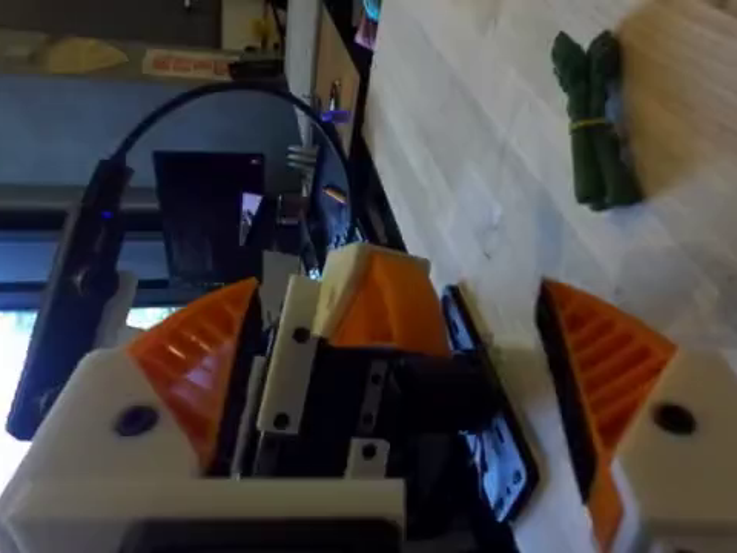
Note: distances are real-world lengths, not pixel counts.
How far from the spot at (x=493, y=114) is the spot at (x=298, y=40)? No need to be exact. 2.11 metres
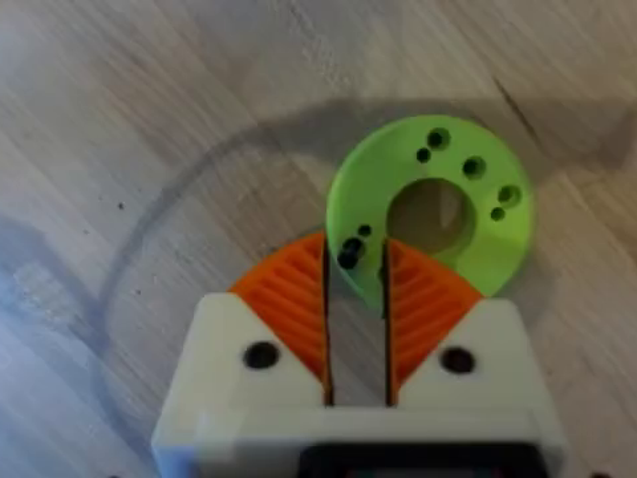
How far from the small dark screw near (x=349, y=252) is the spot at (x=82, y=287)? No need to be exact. 0.13 metres
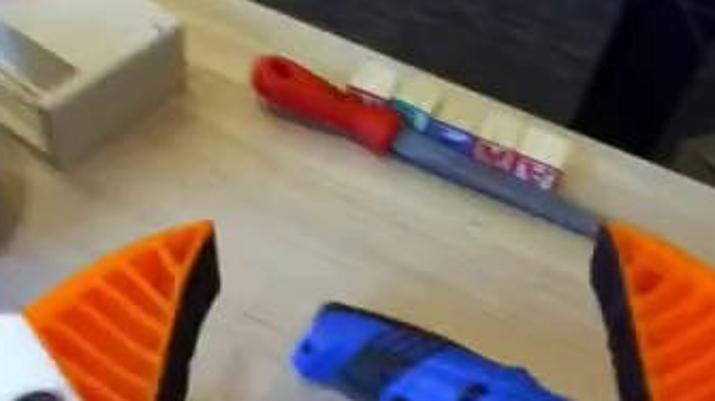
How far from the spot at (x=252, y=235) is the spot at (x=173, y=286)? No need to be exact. 0.31 metres
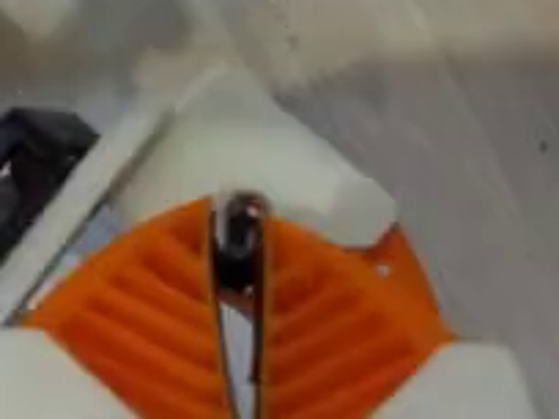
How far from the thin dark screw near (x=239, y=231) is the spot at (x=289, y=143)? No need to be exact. 0.03 metres
